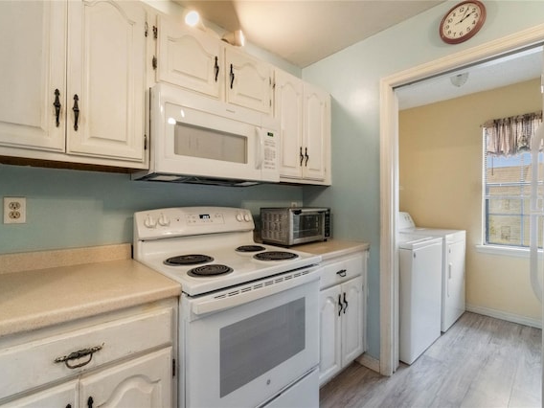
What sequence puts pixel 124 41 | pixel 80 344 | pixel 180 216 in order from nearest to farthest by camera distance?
pixel 80 344 → pixel 124 41 → pixel 180 216

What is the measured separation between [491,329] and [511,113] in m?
2.31

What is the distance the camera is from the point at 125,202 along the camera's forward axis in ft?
5.04

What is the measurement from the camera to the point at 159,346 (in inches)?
40.0

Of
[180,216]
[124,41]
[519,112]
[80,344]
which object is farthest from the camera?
[519,112]

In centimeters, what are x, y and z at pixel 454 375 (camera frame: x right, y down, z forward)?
(133, 125, 193)

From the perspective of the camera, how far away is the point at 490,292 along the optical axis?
299 centimetres

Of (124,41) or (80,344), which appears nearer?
(80,344)

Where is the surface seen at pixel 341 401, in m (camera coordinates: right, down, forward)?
(0.44, 1.26, 1.69)

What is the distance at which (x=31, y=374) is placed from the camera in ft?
2.54

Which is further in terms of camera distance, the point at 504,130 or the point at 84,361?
the point at 504,130

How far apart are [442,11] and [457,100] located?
2004 mm

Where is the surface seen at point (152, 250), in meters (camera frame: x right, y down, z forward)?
(-0.66, 0.26, 1.47)

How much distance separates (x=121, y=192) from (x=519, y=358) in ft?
10.5

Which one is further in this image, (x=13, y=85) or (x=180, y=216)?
(x=180, y=216)

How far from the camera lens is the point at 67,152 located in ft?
3.65

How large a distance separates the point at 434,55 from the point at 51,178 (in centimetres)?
234

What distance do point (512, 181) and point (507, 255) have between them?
821 mm

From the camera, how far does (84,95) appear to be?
3.75 ft

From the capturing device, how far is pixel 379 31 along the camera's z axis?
1965 millimetres

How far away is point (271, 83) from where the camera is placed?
6.13ft

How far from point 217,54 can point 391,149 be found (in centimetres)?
133

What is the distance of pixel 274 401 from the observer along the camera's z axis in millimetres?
1271
